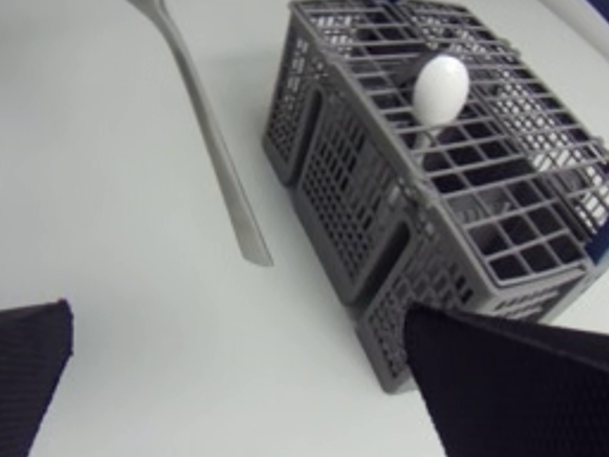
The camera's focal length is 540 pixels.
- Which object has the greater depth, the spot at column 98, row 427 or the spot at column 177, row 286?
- the spot at column 177, row 286
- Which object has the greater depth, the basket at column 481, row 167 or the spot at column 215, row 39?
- the spot at column 215, row 39
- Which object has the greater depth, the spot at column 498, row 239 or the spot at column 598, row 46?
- the spot at column 598, row 46
